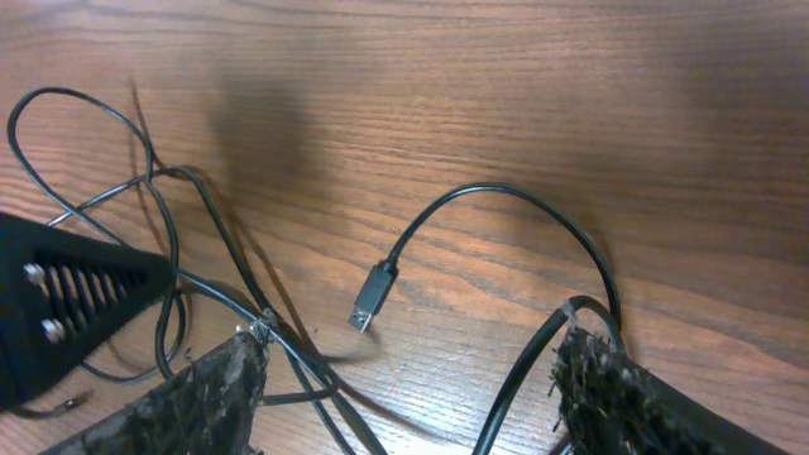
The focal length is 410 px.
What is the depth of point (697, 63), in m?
0.22
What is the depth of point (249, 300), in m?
0.28
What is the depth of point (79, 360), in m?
0.15
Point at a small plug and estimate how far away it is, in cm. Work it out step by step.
Location: (383, 273)
Edge pixels: (356, 328), (389, 262)
Size in pixels = sqrt((389 - 356)**2 + (328 - 262)**2) = 74 px
True size ~ 4.4 cm
Distance from the camera = focal length * true size / size in pixels = 410 * 4.4 / 74 = 24.4 cm
